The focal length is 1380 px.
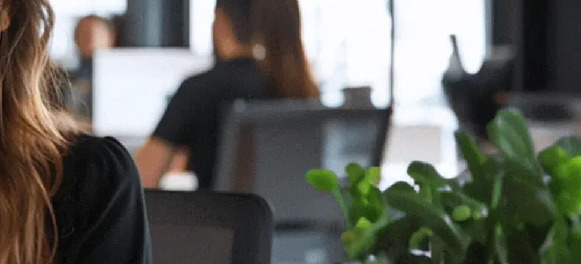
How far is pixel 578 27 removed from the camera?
288 inches

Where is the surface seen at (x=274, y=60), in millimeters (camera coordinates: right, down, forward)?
(-45, -200, 3924)

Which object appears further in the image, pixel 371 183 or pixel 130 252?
pixel 130 252

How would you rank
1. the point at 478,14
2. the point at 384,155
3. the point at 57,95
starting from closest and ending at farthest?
1. the point at 57,95
2. the point at 384,155
3. the point at 478,14

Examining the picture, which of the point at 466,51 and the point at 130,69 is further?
the point at 466,51

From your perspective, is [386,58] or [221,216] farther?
[386,58]

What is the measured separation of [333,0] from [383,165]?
4.96 metres

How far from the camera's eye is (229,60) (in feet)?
12.7

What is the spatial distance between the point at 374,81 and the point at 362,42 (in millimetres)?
267

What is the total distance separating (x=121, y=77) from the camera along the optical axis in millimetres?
4395

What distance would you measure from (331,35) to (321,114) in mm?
5539

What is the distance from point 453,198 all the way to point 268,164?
237 cm

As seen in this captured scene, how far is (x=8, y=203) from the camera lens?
4.79ft

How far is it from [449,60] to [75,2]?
20.0 feet

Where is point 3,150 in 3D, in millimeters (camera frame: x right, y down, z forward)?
(-318, 21, 1518)

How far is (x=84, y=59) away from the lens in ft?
21.7

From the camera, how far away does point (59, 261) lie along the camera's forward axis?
1495 millimetres

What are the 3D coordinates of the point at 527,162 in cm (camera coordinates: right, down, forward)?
(16, 2, 96)

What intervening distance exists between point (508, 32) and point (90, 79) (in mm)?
3376

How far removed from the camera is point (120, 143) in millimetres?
1526

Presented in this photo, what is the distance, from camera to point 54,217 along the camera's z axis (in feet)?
4.86

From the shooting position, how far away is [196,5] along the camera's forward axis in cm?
916

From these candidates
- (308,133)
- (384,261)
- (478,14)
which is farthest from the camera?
(478,14)
